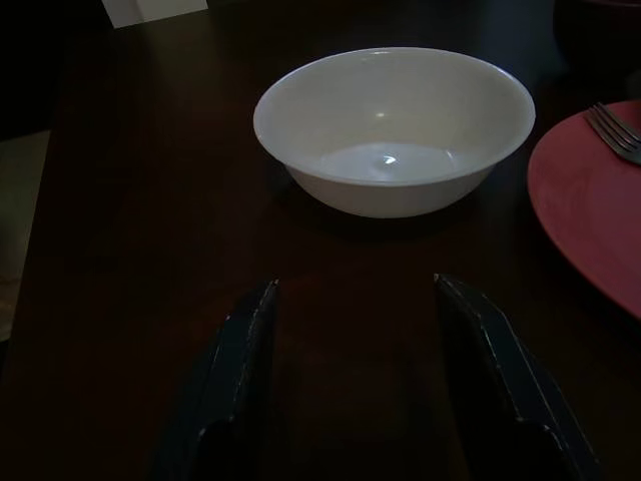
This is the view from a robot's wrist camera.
How far does pixel (x=274, y=302) lie from the point of view of this shot, in metres? 0.103
Which is further off, pixel (x=145, y=181) or pixel (x=238, y=387)? pixel (x=145, y=181)
Pixel (x=370, y=372) closer than pixel (x=449, y=139)? yes
Report the depth value at pixel (x=330, y=455). I need it in metres. 0.155
